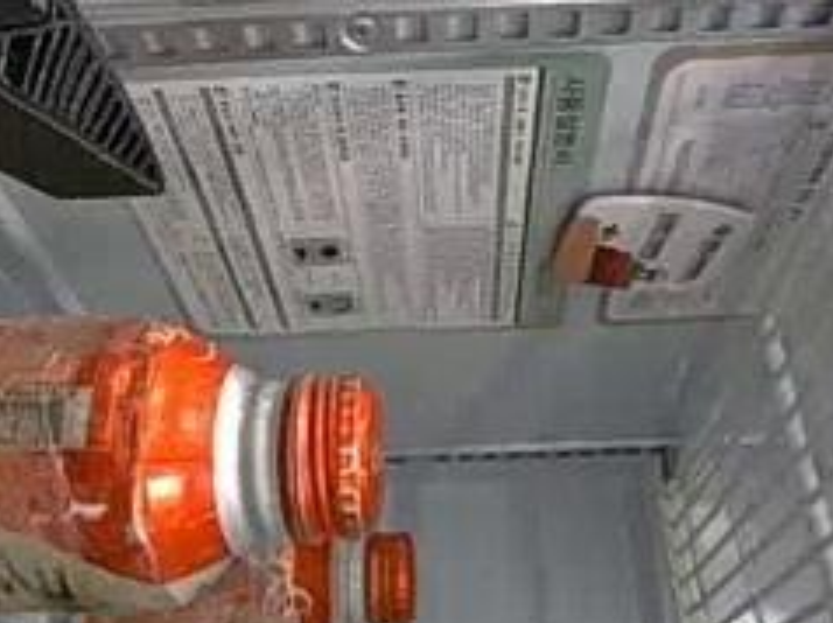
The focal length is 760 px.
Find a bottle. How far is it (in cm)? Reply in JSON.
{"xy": [61, 460], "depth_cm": 14.1}
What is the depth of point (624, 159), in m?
0.26
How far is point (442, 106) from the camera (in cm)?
23.5
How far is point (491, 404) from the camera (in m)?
0.40
